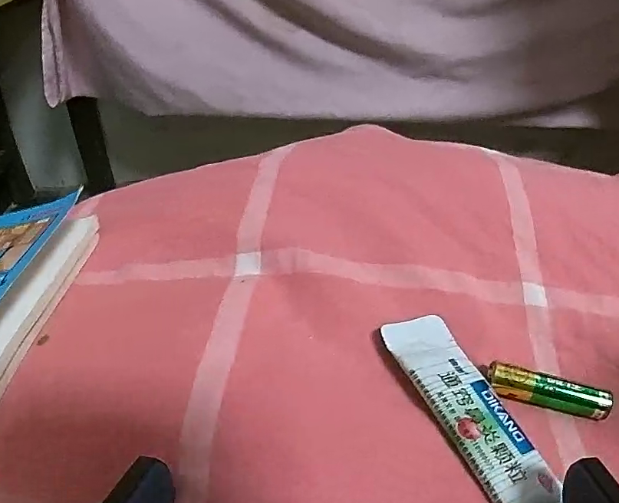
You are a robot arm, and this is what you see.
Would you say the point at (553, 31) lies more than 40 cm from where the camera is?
yes
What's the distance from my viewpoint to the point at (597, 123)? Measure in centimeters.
82.3 cm
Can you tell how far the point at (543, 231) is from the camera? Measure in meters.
0.172 m
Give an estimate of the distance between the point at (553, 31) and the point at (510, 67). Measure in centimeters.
11.5 cm
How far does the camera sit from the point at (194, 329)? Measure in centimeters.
14.3 cm
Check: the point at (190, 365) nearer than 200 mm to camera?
yes
